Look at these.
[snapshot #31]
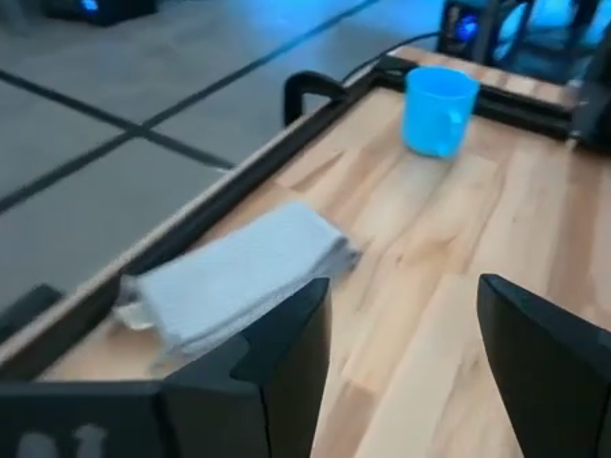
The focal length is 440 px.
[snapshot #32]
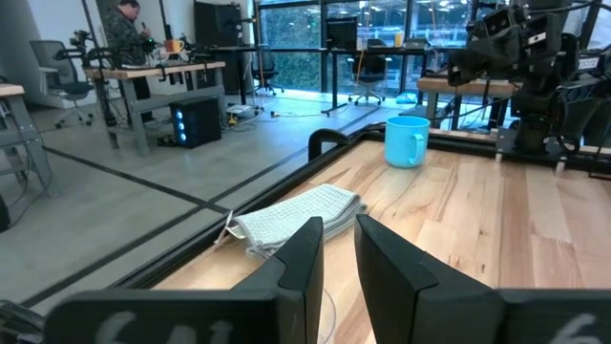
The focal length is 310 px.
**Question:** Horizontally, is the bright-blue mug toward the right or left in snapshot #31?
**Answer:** Right.

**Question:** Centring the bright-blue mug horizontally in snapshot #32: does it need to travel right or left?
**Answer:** Left.

